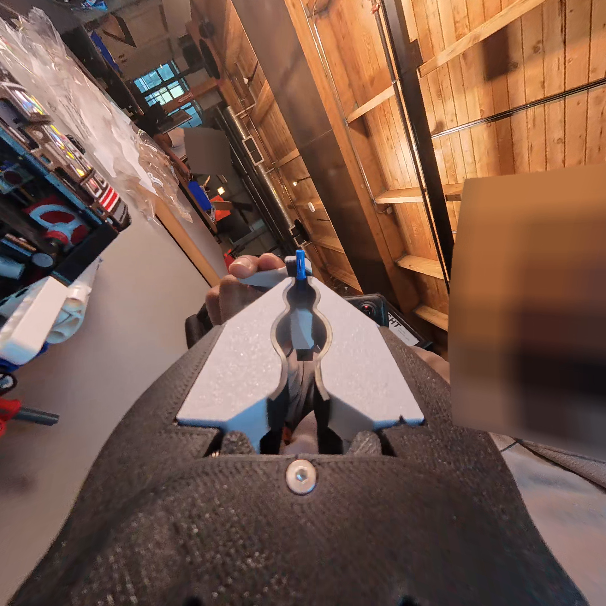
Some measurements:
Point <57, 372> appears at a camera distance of 5 inches.
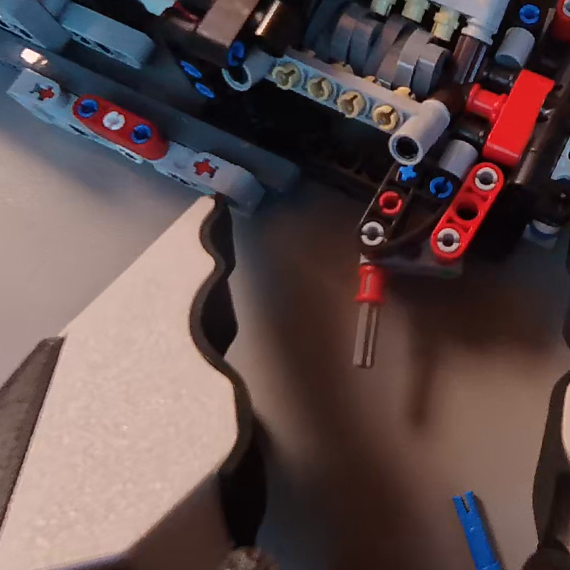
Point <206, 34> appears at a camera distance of 5 inches.
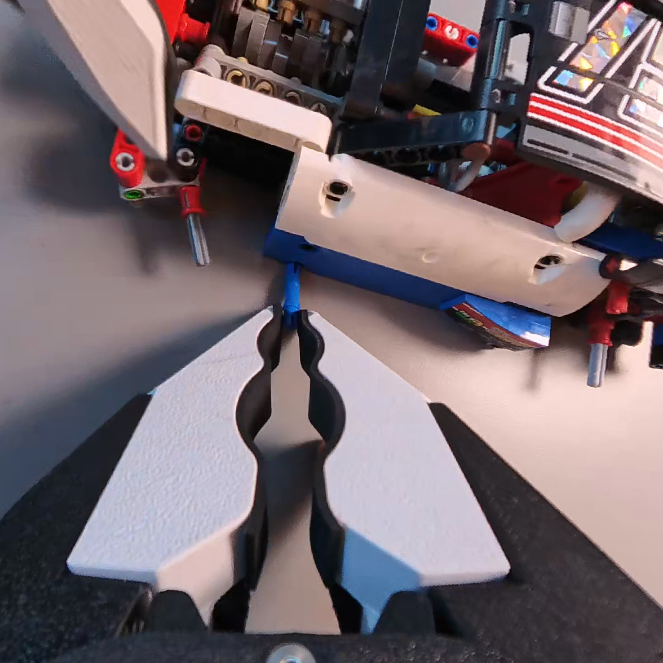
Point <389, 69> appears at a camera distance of 5 inches.
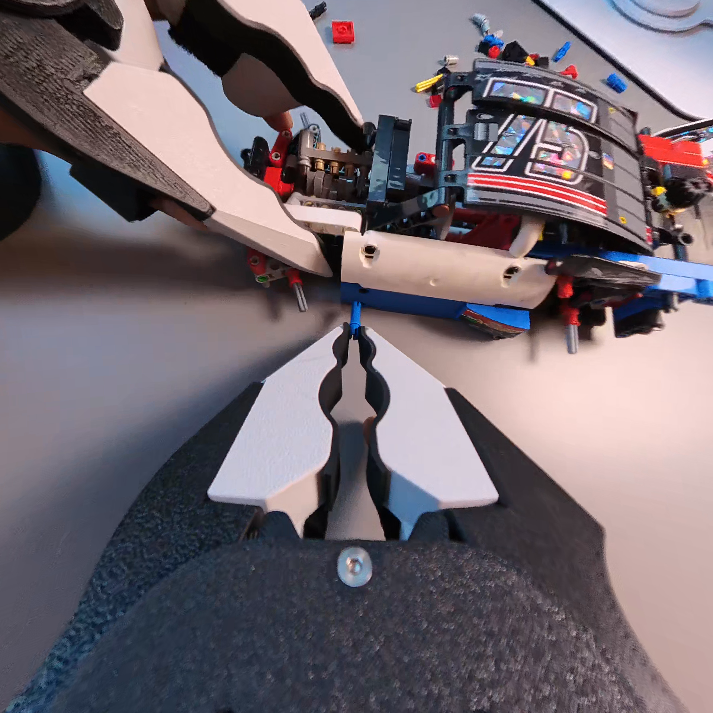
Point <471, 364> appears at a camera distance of 7 inches.
